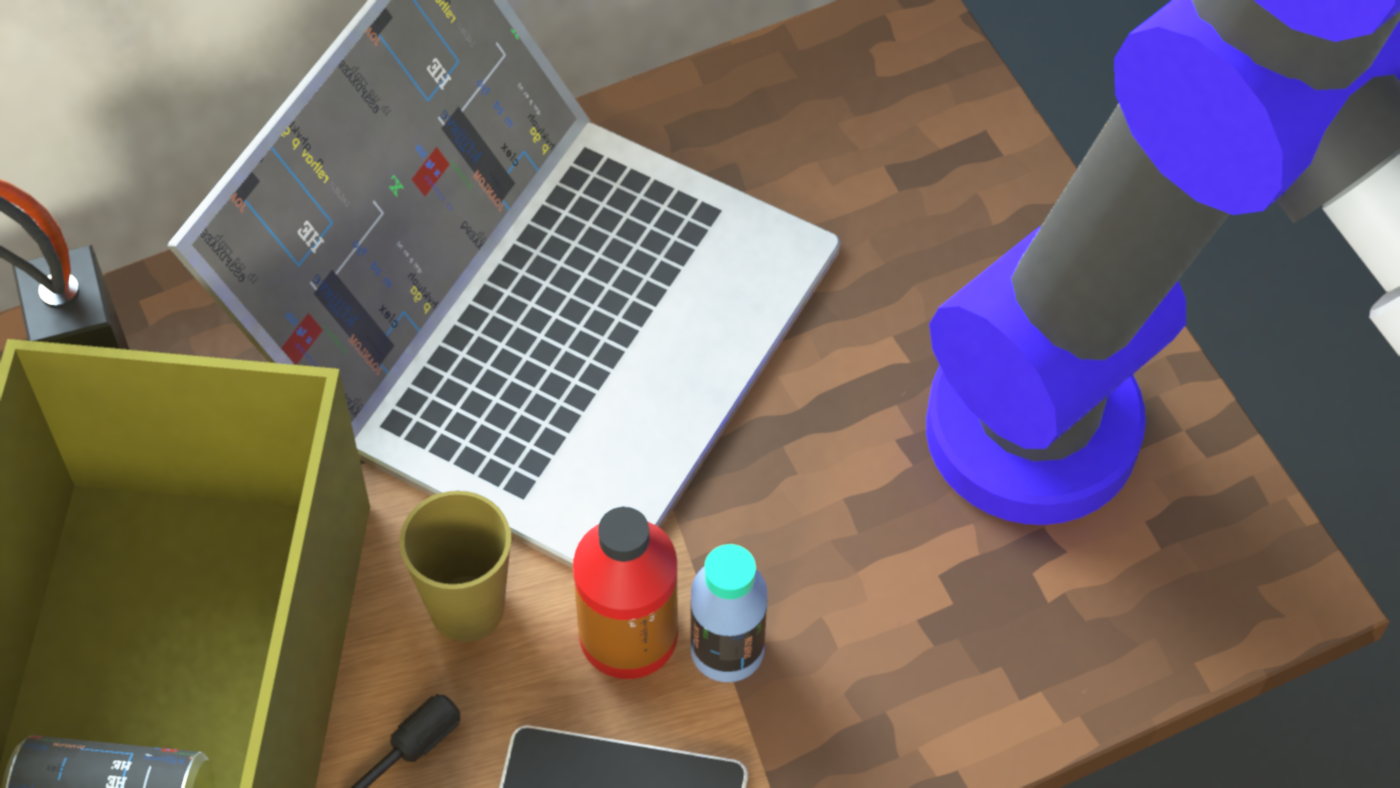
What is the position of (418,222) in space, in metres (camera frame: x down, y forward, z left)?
(-0.114, 1.655, 0.188)

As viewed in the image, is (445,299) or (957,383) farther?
(445,299)

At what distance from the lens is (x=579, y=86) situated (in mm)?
1979

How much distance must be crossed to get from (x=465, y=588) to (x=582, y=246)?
31.9 centimetres

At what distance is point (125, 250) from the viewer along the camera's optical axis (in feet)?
6.194

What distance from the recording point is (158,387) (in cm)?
149.8

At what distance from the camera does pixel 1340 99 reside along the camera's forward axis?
1181 millimetres

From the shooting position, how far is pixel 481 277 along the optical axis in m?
1.694

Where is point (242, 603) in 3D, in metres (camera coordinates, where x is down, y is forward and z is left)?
(0.133, 1.576, 0.290)

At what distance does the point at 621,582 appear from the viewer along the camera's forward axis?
4.793 ft

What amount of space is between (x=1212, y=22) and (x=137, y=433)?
73.2cm

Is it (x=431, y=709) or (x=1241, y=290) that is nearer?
(x=431, y=709)

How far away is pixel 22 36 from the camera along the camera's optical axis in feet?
5.440

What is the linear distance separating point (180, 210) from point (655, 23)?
397 millimetres

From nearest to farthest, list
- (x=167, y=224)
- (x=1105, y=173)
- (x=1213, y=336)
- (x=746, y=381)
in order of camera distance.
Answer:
1. (x=1105, y=173)
2. (x=746, y=381)
3. (x=167, y=224)
4. (x=1213, y=336)

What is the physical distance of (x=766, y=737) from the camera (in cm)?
153.3

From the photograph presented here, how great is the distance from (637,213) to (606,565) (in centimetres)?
34.6

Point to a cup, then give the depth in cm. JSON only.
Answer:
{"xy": [459, 555], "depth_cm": 156.6}

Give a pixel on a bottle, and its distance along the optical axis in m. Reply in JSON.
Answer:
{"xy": [626, 594], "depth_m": 1.465}
